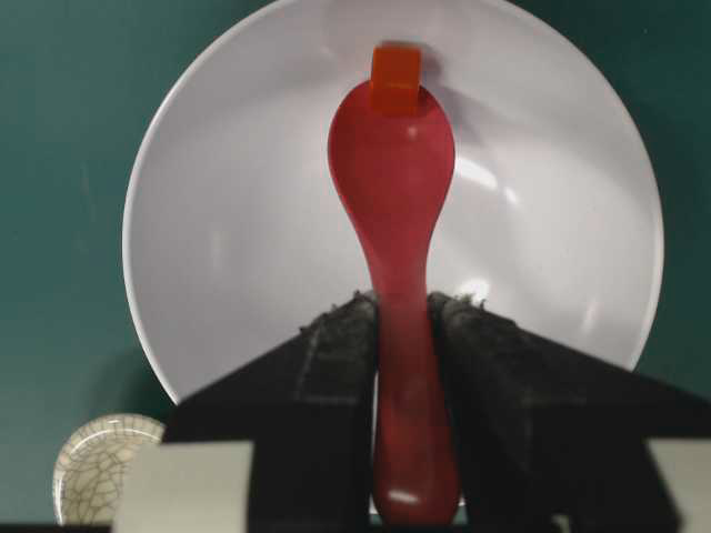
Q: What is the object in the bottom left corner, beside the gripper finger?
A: It is a small, round, cream-coloured dish with a crackle pattern.
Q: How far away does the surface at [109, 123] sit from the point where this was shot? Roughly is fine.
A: 27cm
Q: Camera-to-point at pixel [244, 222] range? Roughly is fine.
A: 25cm
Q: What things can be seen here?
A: red spoon, orange block, white dish, crackled dish, gripper, green surface
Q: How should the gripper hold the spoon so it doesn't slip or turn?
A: Keep a firm, steady grip on the handle and move it slowly.
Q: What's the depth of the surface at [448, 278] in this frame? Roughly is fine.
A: 26cm
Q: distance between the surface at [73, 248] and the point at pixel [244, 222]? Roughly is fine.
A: 8cm
